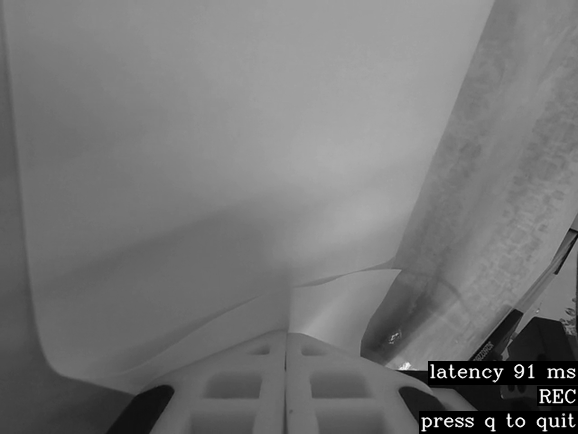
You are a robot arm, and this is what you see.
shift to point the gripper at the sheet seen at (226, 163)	left: 1.0 centimeters, up: 5.5 centimeters
